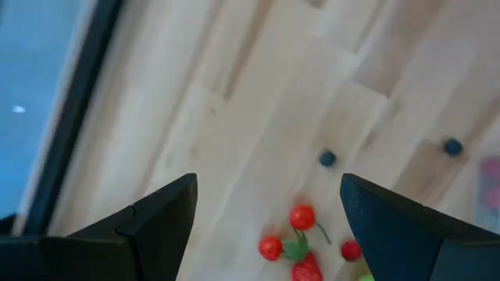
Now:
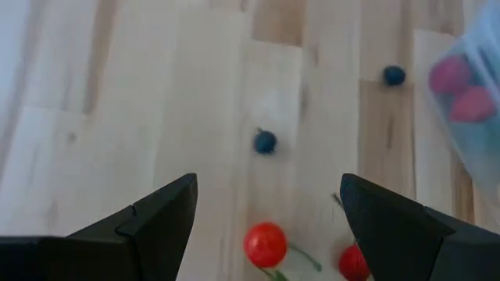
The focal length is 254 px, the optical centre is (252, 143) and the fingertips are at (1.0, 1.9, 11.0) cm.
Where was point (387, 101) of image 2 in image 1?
[438, 161]
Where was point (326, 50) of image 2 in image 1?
[407, 109]
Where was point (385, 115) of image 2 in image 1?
[430, 170]
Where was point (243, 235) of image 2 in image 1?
[290, 208]
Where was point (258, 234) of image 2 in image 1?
[300, 212]
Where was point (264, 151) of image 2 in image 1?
[325, 164]
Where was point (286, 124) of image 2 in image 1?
[348, 151]
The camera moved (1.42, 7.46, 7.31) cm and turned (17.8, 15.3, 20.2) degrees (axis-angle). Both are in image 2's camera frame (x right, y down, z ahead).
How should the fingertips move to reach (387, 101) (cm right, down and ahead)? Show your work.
In image 1: (438, 161)
Lens distortion: small
With the camera's turn undone = (438, 161) rotated by (-17.8, -15.3, -20.2) degrees = (362, 186)
Parallax in y = 186 - 101 = 85 px
Pixels from centre = 186 - 143 = 43 px
Depth = (focal length × move down - pixels from centre × move ahead) / parallax = (254 × 7.46 - 43 × 7.31) / 85 = (1894.84 - 314.33) / 85 = 1580.51 / 85 = 18.6 cm
Right of the camera = (x - centre x) × depth / focal length = (387 - 252) × 18.6 / 254 = 9.9 cm
Down from the camera = (y - centre y) × depth / focal length = (101 - 143) × 18.6 / 254 = -3.1 cm
From the fingertips = (right, down, depth) - fingertips = (9.9, -3.1, 18.6) - (1.0, 1.9, 11.0) = (8.9, -5.0, 7.6) cm
Between the fingers? no
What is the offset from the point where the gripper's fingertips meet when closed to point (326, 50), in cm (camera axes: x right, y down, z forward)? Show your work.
In image 1: (407, 109)
Lens distortion: small
With the camera's turn undone = (407, 109) rotated by (-17.8, -15.3, -20.2) degrees = (319, 152)
Parallax in y = 152 - 50 = 102 px
Pixels from centre = 152 - 143 = 9 px
Depth = (focal length × move down - pixels from centre × move ahead) / parallax = (254 × 7.46 - 9 × 7.31) / 102 = (1894.84 - 65.79) / 102 = 1829.05 / 102 = 17.9 cm
Right of the camera = (x - centre x) × depth / focal length = (326 - 252) × 17.9 / 254 = 5.2 cm
Down from the camera = (y - centre y) × depth / focal length = (50 - 143) × 17.9 / 254 = -6.6 cm
From the fingertips = (right, down, depth) - fingertips = (5.2, -6.6, 17.9) - (1.0, 1.9, 11.0) = (4.2, -8.5, 6.9) cm
Between the fingers? no
